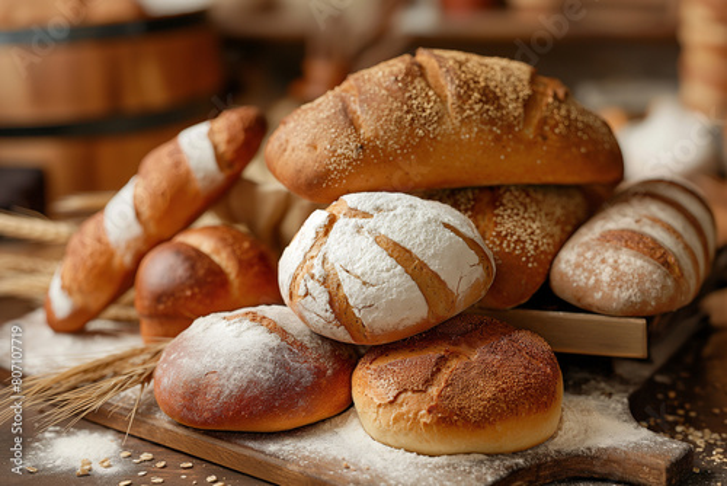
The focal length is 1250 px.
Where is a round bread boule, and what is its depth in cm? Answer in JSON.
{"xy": [383, 267], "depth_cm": 82.3}
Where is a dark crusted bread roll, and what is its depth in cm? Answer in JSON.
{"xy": [461, 389], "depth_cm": 79.9}
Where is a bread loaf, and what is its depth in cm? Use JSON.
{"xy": [439, 131], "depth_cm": 91.8}
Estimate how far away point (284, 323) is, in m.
0.873
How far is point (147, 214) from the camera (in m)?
0.997
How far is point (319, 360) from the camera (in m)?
0.852
